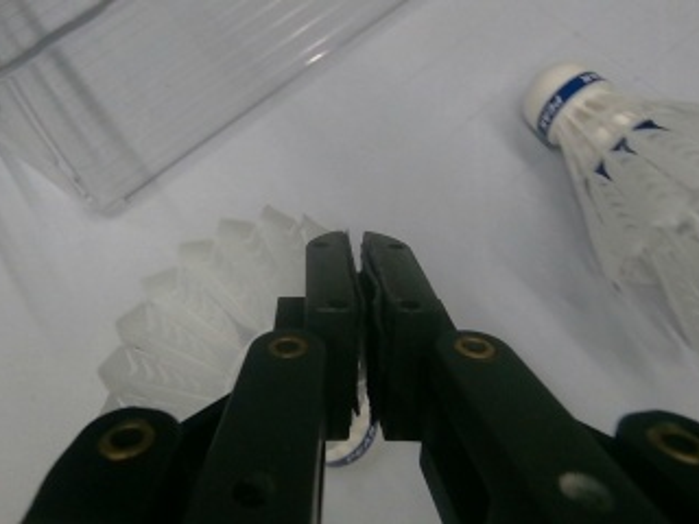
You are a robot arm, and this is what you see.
Measured point to point, point <555, 184> and the shuttlecock at pixel <202, 313> are 13.9 cm apart.
The photo places point <38, 289> at a depth of 17.5 cm.
The camera is separated from the shuttlecock at pixel <202, 313> by 17.0 cm.
Between point <368, 328> and point <62, 324>, the greater distance from the camera belongs to point <62, 324>.
From the camera's viewpoint, the farther of point <555, 184> and point <311, 315> is point <555, 184>.
